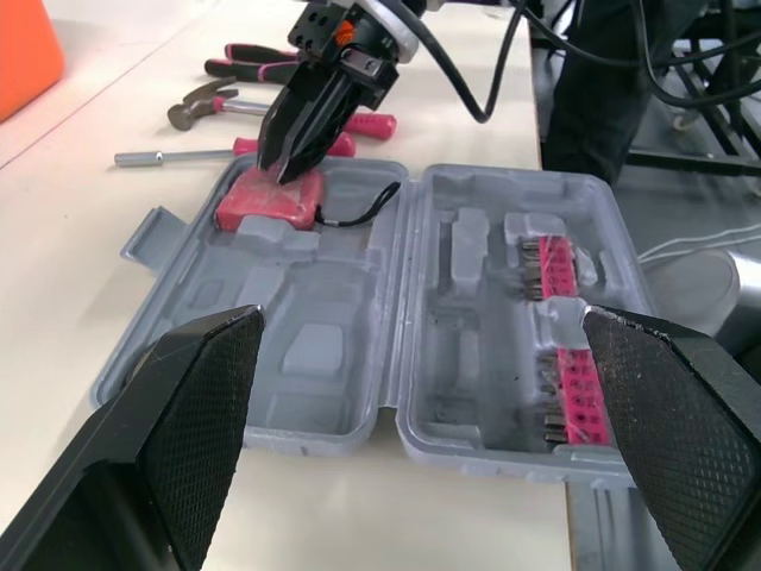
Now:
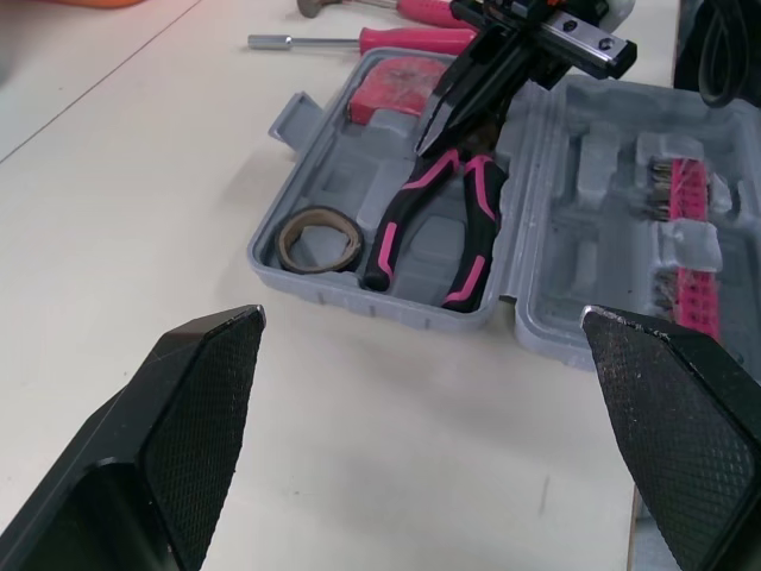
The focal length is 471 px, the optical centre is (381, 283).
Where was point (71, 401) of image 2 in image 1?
out of view
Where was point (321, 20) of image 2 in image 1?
[195, 133]
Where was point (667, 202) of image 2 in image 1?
[539, 281]
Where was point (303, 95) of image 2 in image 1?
[161, 210]
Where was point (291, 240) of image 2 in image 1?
hidden
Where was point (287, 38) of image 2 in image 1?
[157, 154]
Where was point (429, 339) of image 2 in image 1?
[310, 467]
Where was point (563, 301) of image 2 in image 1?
[450, 400]
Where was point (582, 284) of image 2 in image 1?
[466, 379]
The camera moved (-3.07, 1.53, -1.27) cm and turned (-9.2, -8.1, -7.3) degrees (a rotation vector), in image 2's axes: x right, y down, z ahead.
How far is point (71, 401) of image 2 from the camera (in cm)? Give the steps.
Match in image 1: out of view, so can't triangulate
Depth ≈ 20.2 cm
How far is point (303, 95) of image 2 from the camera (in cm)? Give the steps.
Match in image 1: (161, 210)
Lens distortion: small
With the camera's turn undone = (161, 210) rotated by (9.2, 8.1, 7.3) degrees = (246, 113)
Shift in x = 246 − 303 = -57 px
Pixels from centre = 246 − 381 = -135 px
Depth = (focal length × move right − pixels from centre × move ahead) ÷ shift = (471 × (-3.07) − (-135) × (-1.27)) ÷ (-57) = (-1445.97 − 171.45) ÷ (-57) = -1617.42 ÷ (-57) = 28.4 cm
